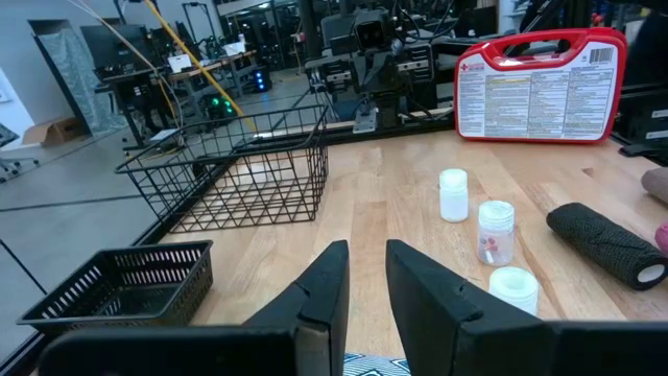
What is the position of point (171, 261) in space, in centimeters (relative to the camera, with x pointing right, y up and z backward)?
(-19.0, -7.9, -38.6)

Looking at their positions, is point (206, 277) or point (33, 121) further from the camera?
point (33, 121)

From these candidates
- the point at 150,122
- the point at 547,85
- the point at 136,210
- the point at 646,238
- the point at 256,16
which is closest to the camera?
the point at 646,238

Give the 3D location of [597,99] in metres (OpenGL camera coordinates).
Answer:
(0.399, 0.142, -0.511)

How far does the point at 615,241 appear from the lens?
292mm

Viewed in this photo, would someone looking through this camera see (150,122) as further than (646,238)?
Yes

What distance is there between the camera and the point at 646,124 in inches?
20.24

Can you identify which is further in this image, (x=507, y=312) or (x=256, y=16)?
(x=256, y=16)

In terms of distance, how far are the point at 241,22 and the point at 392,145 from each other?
5014 mm

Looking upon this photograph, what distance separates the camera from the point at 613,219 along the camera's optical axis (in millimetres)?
367

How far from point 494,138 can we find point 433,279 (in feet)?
2.023

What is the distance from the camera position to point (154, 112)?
14.213 feet

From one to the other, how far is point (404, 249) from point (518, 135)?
1.945ft

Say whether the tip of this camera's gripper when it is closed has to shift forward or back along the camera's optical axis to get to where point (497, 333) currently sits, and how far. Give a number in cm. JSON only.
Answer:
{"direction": "back", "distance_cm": 6.2}

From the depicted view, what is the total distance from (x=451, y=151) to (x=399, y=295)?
1.859 feet

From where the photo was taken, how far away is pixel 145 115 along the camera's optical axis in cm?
412.8

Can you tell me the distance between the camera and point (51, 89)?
15.161 ft

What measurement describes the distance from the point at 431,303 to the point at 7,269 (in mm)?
3058

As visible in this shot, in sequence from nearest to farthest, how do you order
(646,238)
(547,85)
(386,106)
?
(646,238) → (547,85) → (386,106)

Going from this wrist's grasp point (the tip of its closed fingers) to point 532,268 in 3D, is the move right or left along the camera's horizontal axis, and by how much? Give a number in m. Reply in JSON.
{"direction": "right", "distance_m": 0.178}

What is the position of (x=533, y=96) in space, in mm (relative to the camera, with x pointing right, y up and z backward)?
(327, 159, -556)

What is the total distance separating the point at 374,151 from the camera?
2.239 feet

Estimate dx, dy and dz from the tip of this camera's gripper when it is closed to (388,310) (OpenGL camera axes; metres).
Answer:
(0.037, -0.088, -0.198)

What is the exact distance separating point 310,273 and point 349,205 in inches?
16.70

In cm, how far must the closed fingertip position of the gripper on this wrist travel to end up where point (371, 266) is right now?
26.6

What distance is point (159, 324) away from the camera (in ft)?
0.937

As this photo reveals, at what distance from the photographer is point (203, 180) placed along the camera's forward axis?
660 mm
